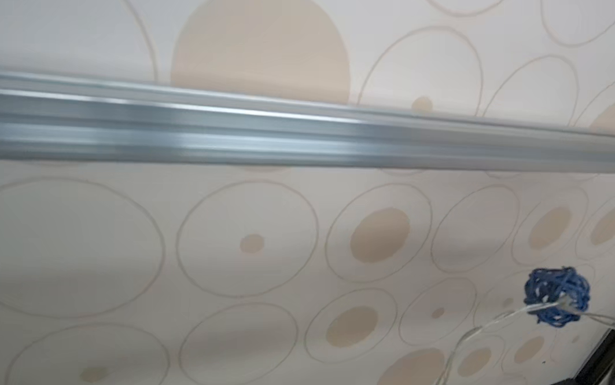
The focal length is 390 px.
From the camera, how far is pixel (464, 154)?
about 27.1 cm
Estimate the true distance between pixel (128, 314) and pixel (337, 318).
about 18.0 cm
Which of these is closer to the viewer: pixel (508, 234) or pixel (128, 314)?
pixel (128, 314)
